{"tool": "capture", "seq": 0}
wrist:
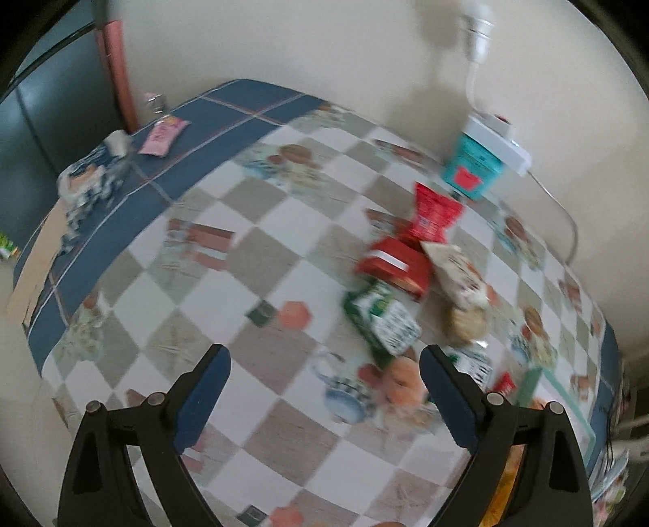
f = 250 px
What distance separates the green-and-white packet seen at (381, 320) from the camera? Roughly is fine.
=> 8 in
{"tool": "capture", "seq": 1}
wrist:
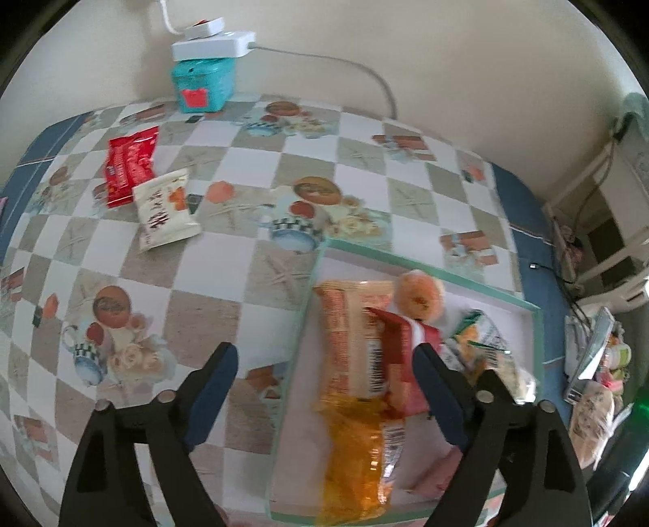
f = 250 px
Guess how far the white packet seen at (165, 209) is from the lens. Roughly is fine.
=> 8 in
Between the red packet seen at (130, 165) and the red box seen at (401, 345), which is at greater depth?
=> the red packet
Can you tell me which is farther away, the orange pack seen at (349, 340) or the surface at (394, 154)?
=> the surface at (394, 154)
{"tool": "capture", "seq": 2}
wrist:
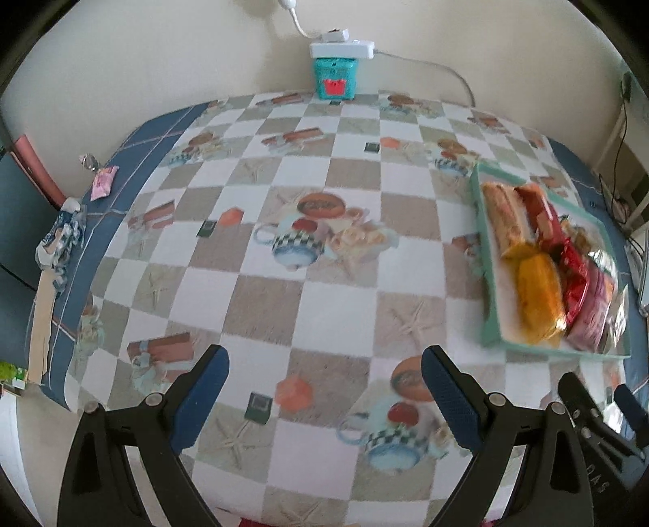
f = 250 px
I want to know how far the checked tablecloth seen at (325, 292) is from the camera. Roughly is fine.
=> 9 in
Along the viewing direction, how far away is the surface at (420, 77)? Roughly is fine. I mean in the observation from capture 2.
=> 14 in
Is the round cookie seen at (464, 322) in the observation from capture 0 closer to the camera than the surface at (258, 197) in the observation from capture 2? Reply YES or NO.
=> YES
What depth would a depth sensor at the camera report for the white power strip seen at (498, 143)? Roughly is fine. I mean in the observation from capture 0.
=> 10 in
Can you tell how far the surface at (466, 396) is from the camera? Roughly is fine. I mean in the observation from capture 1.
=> 3 in
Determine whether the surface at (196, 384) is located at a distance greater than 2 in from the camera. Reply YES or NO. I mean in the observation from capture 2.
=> YES
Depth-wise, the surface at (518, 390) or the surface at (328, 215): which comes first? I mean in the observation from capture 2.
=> the surface at (518, 390)
